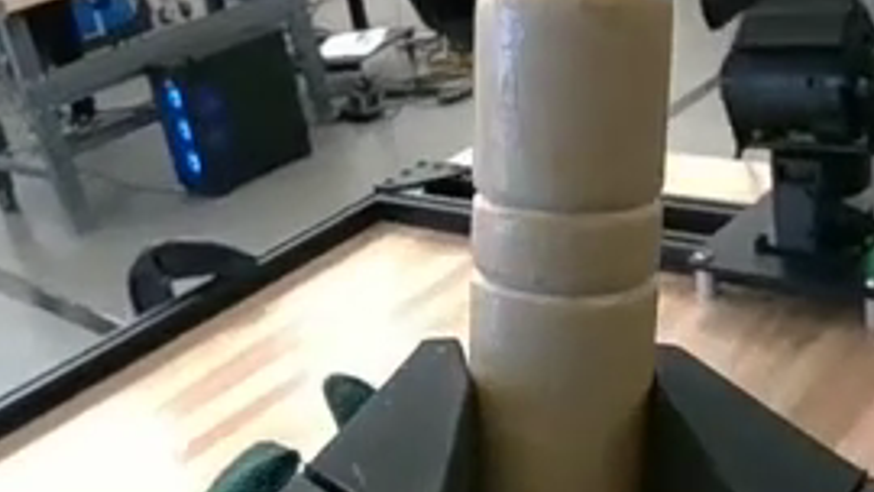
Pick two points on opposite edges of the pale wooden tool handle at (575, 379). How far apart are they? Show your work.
Physical size ≈ 1.6 cm
Edge pixels: (472, 377), (647, 381)
Size in pixels = √((647 − 472)² + (381 − 377)²) = 175 px
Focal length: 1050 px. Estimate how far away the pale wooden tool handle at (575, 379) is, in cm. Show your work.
Depth = focal length × physical size ÷ size in pixels = 1050 × 1.6 ÷ 175 = 9.6 cm
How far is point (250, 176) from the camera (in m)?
3.773
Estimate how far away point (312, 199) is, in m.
3.570
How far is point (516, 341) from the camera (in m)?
0.095
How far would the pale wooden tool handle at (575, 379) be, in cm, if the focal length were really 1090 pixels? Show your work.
Depth = focal length × physical size ÷ size in pixels = 1090 × 1.6 ÷ 175 = 10.0 cm
